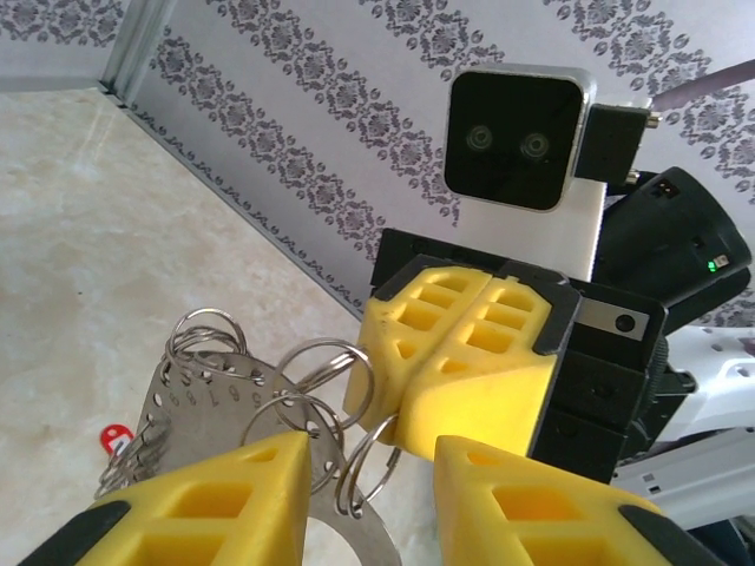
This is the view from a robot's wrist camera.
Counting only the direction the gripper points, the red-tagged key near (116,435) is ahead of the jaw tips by 199 mm.
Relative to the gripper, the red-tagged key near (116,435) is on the left.
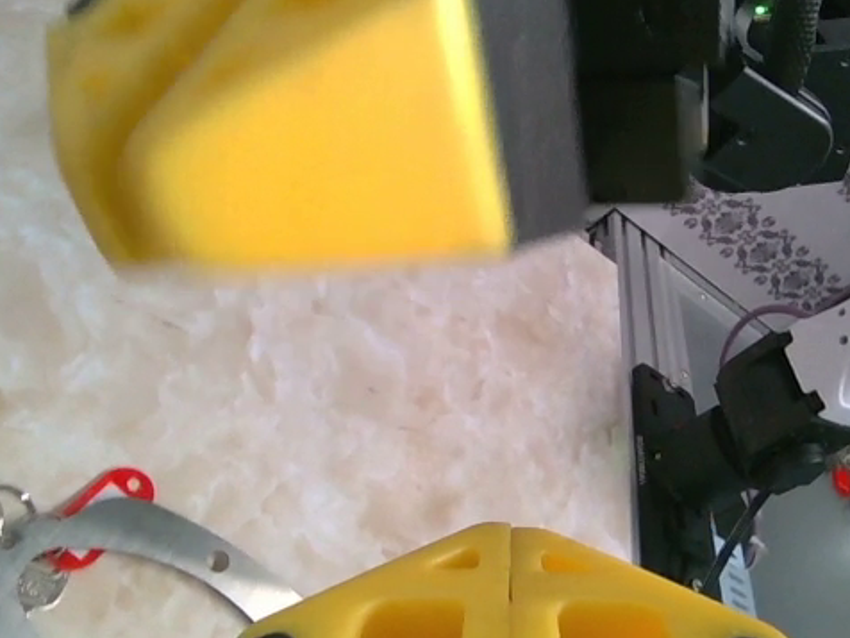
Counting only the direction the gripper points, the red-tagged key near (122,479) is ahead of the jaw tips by 157 mm.
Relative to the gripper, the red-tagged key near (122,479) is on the left.
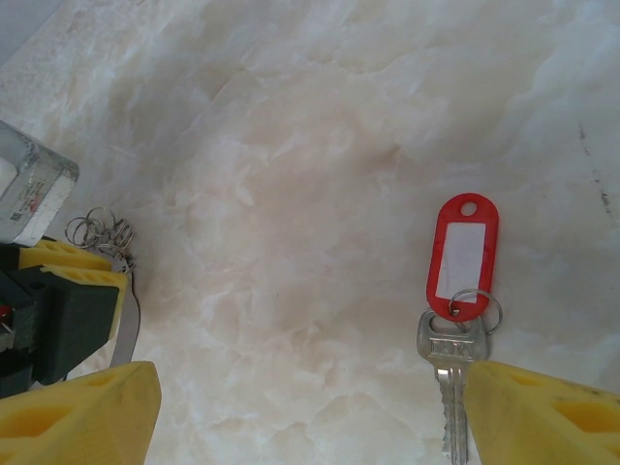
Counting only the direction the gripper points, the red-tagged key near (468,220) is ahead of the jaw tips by 64 mm.
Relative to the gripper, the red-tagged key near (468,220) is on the right.
